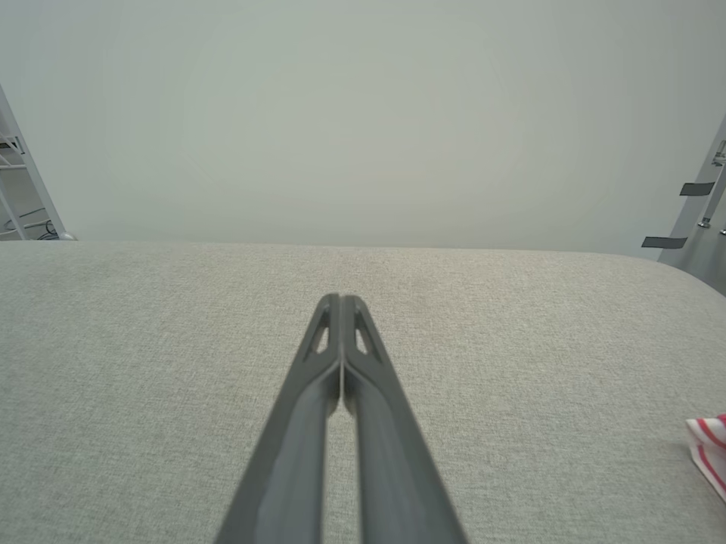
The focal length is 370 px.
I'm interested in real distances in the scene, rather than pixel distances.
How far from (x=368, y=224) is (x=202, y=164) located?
0.322 meters

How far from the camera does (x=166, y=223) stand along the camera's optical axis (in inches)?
28.59

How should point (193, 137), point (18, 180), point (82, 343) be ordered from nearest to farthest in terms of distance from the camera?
point (82, 343) → point (193, 137) → point (18, 180)

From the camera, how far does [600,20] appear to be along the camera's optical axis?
48.7 centimetres

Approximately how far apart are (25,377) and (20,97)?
653mm

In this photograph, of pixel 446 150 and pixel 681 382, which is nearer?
pixel 681 382

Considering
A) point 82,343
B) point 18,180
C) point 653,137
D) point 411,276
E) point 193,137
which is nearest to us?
point 82,343

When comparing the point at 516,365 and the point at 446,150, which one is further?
the point at 446,150

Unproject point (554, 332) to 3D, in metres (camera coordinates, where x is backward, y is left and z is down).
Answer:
(-0.325, -0.160, 0.051)

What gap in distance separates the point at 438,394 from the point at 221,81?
567 mm

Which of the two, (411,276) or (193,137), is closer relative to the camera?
(411,276)

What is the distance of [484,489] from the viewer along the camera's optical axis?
0.211 metres

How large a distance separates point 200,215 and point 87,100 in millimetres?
275

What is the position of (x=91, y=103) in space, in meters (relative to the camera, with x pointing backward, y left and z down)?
(-0.603, 0.480, -0.300)

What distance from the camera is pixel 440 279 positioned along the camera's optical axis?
391 mm

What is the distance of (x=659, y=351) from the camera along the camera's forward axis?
0.311 metres

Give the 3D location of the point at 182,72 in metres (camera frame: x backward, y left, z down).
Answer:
(-0.563, 0.288, -0.322)

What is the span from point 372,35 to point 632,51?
1.129 ft

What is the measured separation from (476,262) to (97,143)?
69.9 cm

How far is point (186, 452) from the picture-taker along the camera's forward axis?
218 mm

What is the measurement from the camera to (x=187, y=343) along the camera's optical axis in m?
0.295

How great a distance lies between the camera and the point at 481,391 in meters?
0.267

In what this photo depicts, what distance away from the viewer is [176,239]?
74.7 centimetres
